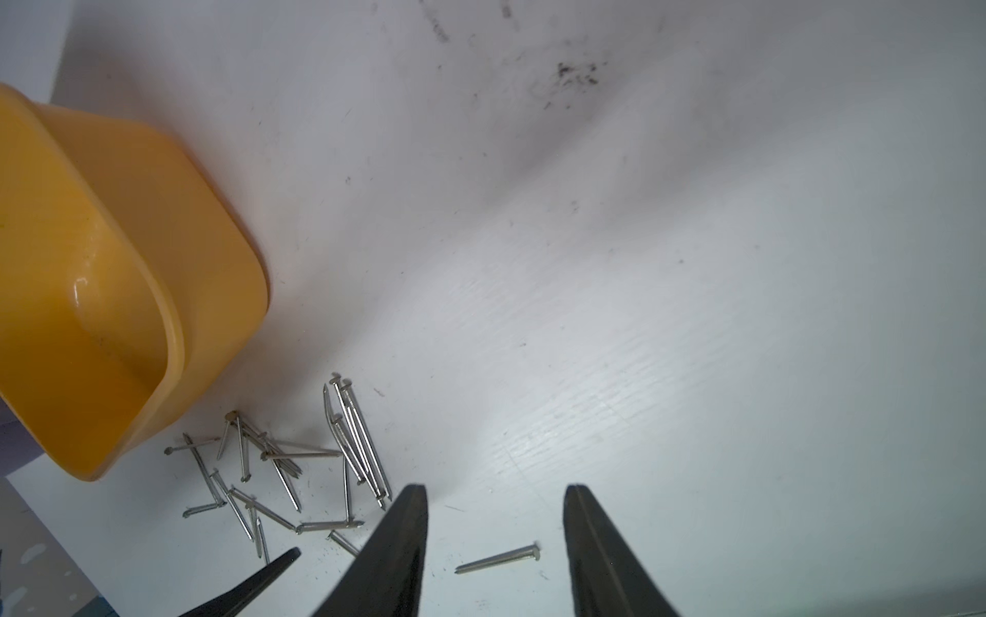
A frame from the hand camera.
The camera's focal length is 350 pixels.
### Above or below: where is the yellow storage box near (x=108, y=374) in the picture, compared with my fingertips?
Above

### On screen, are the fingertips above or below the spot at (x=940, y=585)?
Above

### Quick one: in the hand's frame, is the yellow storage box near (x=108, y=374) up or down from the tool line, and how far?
9.7 cm down

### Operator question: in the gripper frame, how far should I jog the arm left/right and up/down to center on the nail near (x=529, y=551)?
2.1 cm right / 14.5 cm down

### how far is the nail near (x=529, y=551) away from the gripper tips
Approximately 16.3 cm

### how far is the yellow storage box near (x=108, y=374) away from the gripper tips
Approximately 39.5 cm

